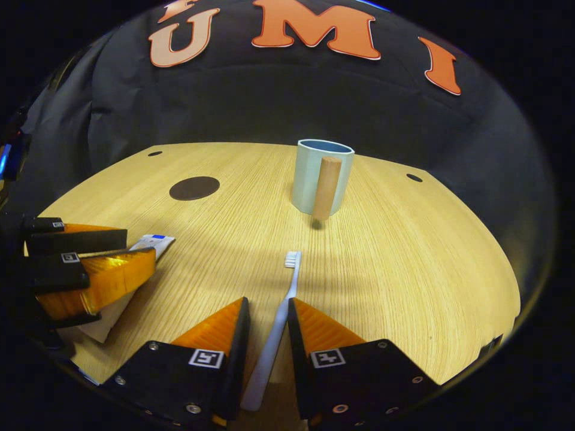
Quick one: depth of the surface at (410,210) (meters)? Reply in plain English.
Answer:
The distance between the camera and the surface at (410,210) comes out to 0.30 metres.
Quick one: depth of the surface at (280,359) (meters)? Reply in plain English.
Answer:
The distance between the camera and the surface at (280,359) comes out to 0.10 metres.
Quick one: depth of the surface at (147,218) (meters)? Reply in plain English.
Answer:
The distance between the camera and the surface at (147,218) comes out to 0.23 metres.
Quick one: depth of the surface at (300,352) (meters)? Reply in plain English.
Answer:
The distance between the camera and the surface at (300,352) comes out to 0.07 metres.
